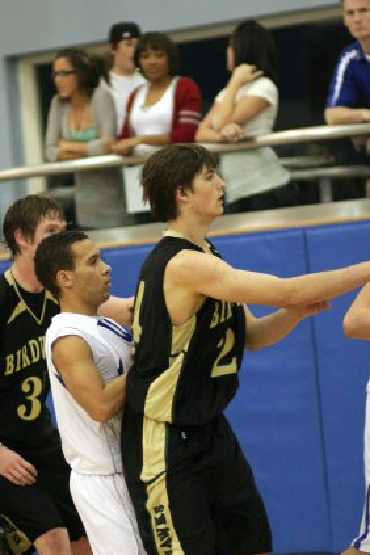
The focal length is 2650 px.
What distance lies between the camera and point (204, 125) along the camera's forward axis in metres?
14.1

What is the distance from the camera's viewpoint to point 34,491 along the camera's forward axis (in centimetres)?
994

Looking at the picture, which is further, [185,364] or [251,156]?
[251,156]

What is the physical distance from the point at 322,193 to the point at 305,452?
4.66 feet

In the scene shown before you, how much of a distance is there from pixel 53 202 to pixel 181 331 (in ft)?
5.05

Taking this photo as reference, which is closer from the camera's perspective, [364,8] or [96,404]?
[96,404]

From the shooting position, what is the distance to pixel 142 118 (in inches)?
570

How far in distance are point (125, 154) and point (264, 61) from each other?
97cm

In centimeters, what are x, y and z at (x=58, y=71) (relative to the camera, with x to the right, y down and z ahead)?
(-73, -118, 1521)

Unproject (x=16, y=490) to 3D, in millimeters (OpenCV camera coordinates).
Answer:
(-631, 796, 9896)

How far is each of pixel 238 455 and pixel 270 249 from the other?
5192 millimetres

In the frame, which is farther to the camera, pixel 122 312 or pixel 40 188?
pixel 40 188

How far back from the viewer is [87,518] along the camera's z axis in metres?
8.86

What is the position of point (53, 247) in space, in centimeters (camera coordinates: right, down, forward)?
(-45, -10, 906)

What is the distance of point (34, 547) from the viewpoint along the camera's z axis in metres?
10.1

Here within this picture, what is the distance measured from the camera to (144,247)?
14.5 metres

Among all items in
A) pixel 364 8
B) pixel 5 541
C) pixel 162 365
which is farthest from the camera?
pixel 364 8

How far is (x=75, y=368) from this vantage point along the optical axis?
872 cm

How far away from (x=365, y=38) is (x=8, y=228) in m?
4.08

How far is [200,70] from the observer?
21883mm

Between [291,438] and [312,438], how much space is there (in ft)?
0.51

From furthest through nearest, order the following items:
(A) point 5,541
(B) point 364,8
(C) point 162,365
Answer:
(B) point 364,8, (A) point 5,541, (C) point 162,365

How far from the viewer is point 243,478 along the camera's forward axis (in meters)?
8.83
